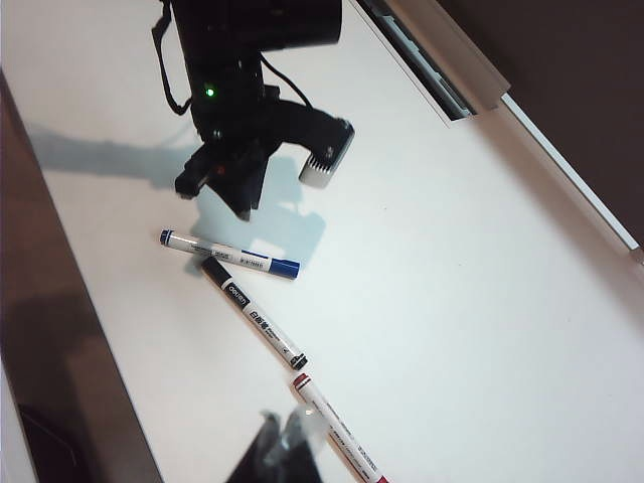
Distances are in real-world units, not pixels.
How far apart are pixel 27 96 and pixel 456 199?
1.779ft

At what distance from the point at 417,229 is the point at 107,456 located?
86.7cm

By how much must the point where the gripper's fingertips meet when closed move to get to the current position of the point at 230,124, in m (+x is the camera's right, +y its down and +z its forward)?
(-0.069, -0.130, 0.273)

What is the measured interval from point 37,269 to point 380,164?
3.212 ft

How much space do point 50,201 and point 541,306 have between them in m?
0.581

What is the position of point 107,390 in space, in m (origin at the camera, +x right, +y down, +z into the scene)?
(-0.508, 0.348, 1.061)

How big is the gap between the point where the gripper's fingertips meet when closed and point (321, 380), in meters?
0.369

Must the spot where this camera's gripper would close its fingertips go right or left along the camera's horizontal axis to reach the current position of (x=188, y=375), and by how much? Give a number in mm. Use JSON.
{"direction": "left", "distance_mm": 116}

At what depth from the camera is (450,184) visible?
2.155 feet

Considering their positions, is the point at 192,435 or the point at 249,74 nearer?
the point at 249,74

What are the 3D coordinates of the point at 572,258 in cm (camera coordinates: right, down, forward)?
(34.9, 2.6, 65.8)

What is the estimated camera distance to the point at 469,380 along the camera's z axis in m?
0.503

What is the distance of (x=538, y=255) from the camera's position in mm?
640

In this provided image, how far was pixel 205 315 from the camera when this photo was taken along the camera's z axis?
0.447 m

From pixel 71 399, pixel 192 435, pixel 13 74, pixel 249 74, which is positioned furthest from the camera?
pixel 71 399

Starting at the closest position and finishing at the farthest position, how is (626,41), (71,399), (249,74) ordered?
(249,74)
(626,41)
(71,399)

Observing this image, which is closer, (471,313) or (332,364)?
(332,364)

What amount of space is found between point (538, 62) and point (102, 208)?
655 millimetres

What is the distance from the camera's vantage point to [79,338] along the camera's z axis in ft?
3.616

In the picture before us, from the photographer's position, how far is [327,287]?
50.6 centimetres

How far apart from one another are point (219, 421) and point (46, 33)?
0.511 metres

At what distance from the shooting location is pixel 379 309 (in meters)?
0.513

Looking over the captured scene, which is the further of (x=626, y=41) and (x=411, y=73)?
(x=411, y=73)

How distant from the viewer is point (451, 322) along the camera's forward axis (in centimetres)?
53.5

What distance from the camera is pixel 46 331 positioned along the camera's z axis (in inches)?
43.02

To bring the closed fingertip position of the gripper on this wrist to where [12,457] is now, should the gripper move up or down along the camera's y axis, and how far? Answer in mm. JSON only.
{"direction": "down", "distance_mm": 127}

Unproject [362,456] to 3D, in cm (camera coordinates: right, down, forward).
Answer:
(3.1, 19.3, 41.0)
